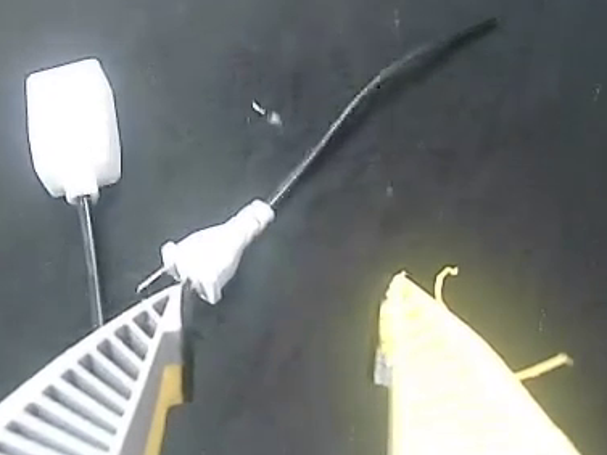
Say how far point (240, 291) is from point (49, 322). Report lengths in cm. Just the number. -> 6.5
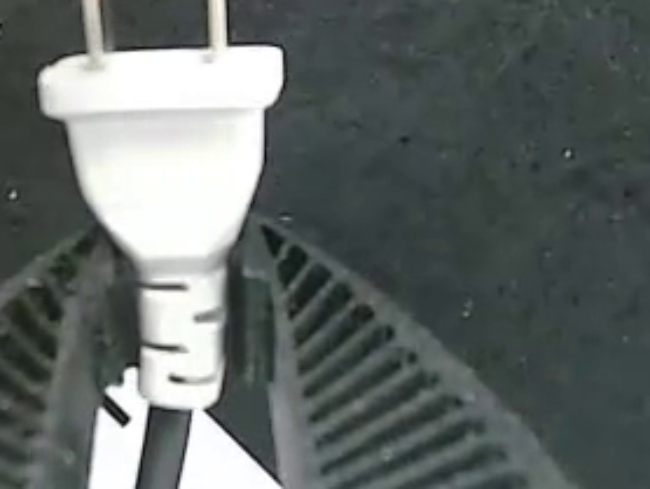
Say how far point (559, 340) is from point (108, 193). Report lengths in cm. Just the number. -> 9.9
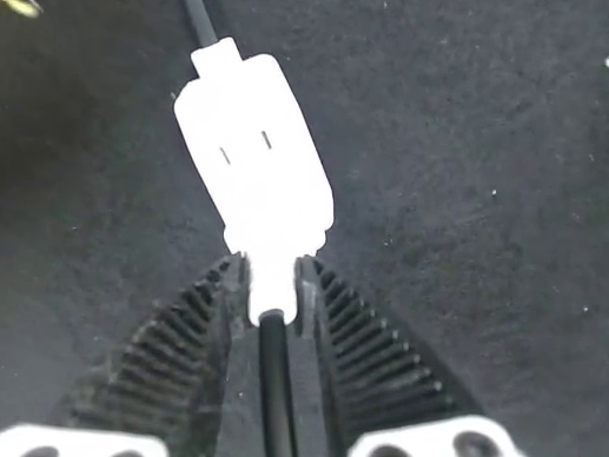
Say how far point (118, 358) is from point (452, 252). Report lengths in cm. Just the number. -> 11.0
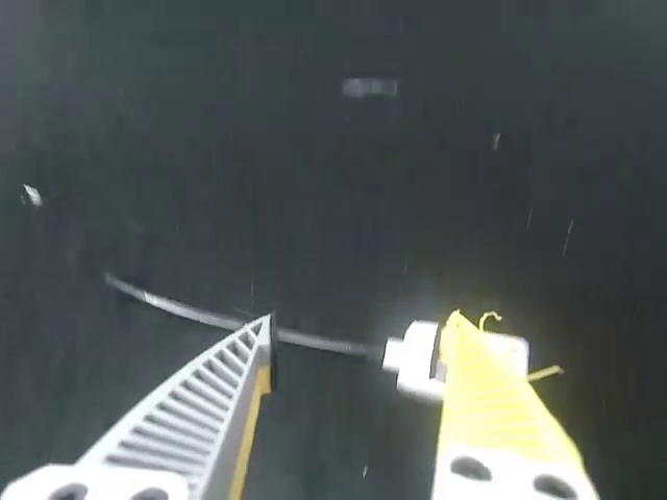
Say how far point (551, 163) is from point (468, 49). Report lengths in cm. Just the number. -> 8.9
